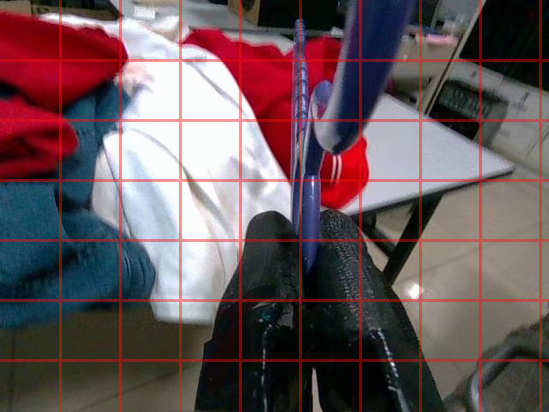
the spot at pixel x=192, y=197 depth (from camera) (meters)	0.262
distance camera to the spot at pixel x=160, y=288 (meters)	0.242
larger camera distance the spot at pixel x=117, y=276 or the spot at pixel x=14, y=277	spot at pixel x=117, y=276
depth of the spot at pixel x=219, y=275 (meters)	0.251
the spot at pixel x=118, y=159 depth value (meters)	0.267
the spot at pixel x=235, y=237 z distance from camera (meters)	0.268
